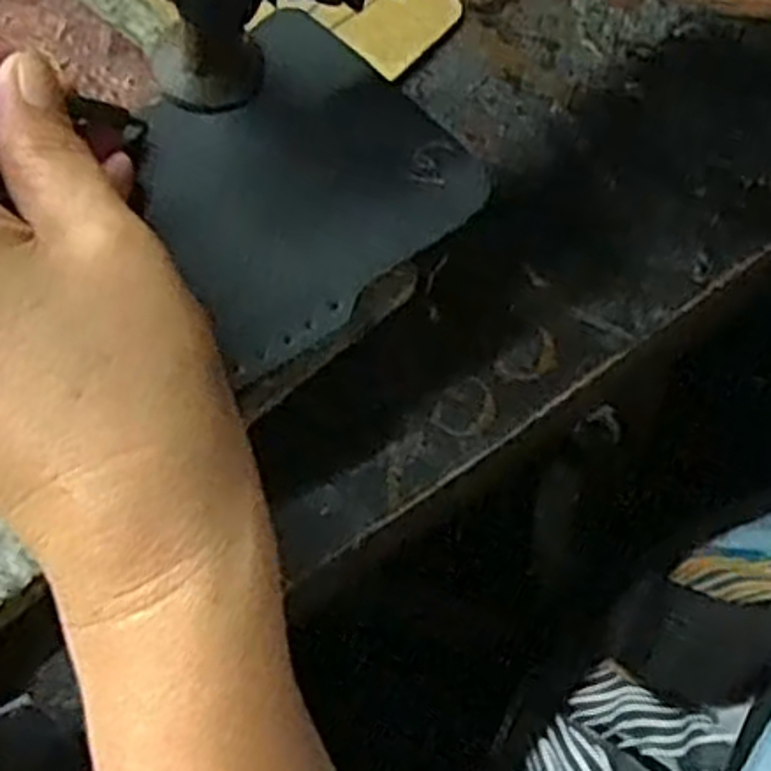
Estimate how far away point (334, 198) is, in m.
0.263
